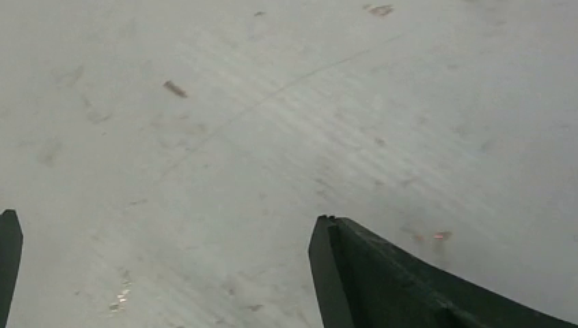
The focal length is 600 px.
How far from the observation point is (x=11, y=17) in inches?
10.95

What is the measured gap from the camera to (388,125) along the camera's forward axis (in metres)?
0.25

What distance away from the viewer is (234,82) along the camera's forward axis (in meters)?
0.26

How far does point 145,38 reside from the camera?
0.27 metres

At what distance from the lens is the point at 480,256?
0.24m

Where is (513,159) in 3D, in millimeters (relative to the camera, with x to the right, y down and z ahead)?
(81, -2, 239)

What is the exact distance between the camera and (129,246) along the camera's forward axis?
0.850 feet

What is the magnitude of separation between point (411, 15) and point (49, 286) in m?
0.20

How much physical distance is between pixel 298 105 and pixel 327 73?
0.02 m

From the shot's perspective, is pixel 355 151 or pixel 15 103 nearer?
pixel 355 151

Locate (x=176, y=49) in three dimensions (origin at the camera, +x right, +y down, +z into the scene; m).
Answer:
(-0.051, -0.052, 0.263)

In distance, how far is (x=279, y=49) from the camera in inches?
10.07

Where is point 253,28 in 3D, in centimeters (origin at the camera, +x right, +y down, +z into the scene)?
(-1.6, -5.9, 25.8)

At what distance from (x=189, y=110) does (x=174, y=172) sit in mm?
29

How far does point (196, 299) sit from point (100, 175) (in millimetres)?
71

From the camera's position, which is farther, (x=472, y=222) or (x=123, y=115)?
(x=123, y=115)

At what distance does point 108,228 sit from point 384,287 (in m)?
0.18

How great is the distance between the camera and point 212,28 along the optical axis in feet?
0.86

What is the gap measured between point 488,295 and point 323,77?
164mm

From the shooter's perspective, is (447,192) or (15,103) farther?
(15,103)

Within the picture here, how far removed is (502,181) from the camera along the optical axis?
0.24 m
